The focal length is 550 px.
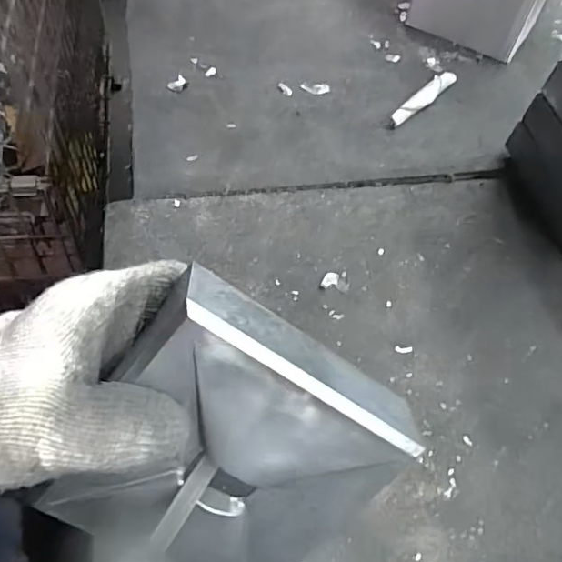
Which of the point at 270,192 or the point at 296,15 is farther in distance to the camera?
the point at 296,15

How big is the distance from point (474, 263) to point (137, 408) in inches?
13.29

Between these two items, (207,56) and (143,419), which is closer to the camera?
(143,419)

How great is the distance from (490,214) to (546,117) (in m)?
0.09

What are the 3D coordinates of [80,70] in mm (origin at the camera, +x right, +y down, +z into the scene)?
(-554, -584, 1454)

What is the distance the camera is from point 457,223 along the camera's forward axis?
0.49m

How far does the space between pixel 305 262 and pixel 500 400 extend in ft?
0.57

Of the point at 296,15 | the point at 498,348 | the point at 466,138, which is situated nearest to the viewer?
the point at 498,348

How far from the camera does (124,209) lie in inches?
17.96

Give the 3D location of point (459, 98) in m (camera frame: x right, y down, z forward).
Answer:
(0.192, -0.199, 0.585)

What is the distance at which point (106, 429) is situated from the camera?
0.686 feet

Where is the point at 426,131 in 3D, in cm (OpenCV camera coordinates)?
(14.3, -15.0, 53.8)

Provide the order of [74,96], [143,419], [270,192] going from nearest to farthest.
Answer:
1. [143,419]
2. [270,192]
3. [74,96]

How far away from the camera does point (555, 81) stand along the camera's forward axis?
44.8 centimetres

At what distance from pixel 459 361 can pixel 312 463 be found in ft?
0.65

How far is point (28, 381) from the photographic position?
8.78 inches

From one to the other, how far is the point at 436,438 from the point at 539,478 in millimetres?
68

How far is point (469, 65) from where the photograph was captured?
0.62 meters

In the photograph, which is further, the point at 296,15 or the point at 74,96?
the point at 74,96

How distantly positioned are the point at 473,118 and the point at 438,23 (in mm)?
145

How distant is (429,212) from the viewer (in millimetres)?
488

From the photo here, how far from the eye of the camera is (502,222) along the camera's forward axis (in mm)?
491

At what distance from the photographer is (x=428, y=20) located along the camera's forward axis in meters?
0.63
